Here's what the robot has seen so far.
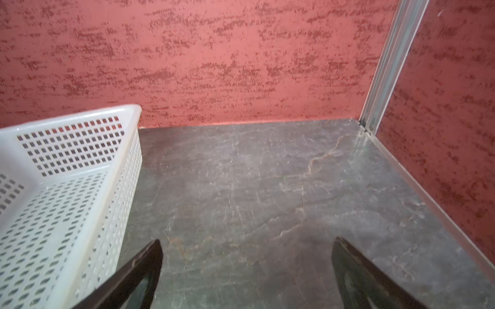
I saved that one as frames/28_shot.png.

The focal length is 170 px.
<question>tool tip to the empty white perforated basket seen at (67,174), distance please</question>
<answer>about 17.7 in</answer>
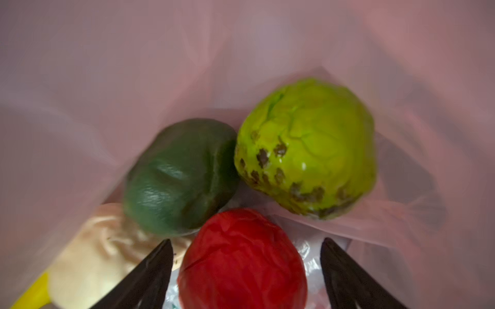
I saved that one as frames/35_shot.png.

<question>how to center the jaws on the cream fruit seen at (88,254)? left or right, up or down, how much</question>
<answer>3.6 in to the left / 0.4 in down</answer>
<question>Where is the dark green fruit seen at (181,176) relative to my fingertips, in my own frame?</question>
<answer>1.3 in to the left / 1.3 in up / 0.7 in forward</answer>
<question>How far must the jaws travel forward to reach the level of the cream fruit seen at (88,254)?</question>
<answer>about 0.2 in</answer>
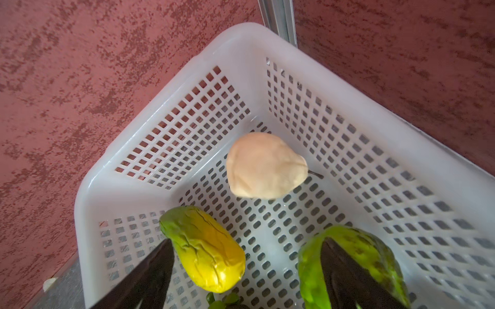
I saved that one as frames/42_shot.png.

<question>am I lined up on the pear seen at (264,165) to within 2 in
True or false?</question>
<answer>true</answer>
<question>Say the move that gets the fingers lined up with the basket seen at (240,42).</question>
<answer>0.1 in to the left / 3.9 in up</answer>
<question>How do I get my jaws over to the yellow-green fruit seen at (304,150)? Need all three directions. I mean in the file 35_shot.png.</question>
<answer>1.0 in to the right / 2.2 in up / 0.1 in forward</answer>
